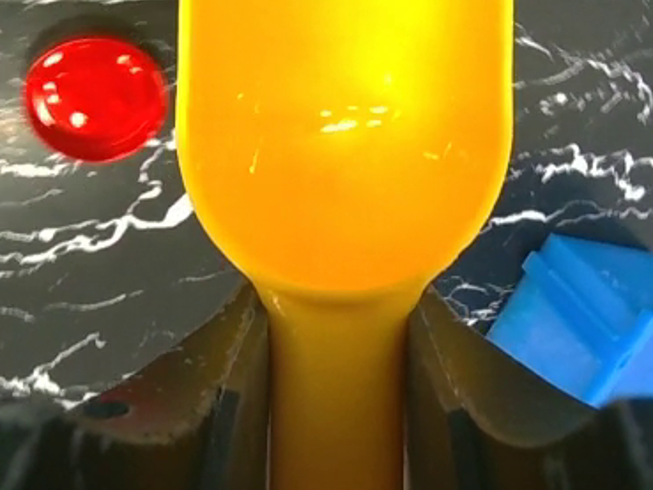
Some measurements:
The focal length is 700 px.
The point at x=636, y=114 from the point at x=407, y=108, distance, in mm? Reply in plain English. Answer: As the crow flies, the point at x=636, y=114 to the point at x=407, y=108 is 423 millimetres.
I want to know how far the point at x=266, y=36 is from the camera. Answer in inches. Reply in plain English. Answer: Relative to the camera, the point at x=266, y=36 sits at a depth of 4.3 inches.
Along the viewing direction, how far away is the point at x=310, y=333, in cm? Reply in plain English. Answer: Measured from the camera, the point at x=310, y=333 is 11.6 centimetres away.
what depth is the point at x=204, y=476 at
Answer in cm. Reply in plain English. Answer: The point at x=204, y=476 lies at roughly 6.5 centimetres from the camera.
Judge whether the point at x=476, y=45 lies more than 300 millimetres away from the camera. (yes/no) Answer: No
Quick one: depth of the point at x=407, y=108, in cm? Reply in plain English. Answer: The estimated depth of the point at x=407, y=108 from the camera is 11.1 centimetres.
